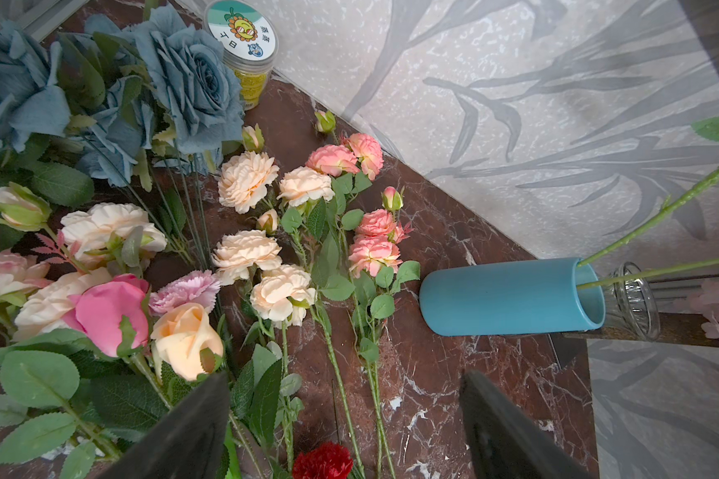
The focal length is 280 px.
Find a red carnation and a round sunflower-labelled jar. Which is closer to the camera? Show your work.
Red carnation: pixel (328, 462), depth ≈ 28.1 cm
Round sunflower-labelled jar: pixel (243, 29), depth ≈ 32.3 cm
Depths: 28.1 < 32.3
Closer: red carnation
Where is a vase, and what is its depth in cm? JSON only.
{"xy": [508, 297], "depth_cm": 33.7}
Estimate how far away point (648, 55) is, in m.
0.321
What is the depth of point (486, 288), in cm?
36.4
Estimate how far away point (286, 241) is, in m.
0.377
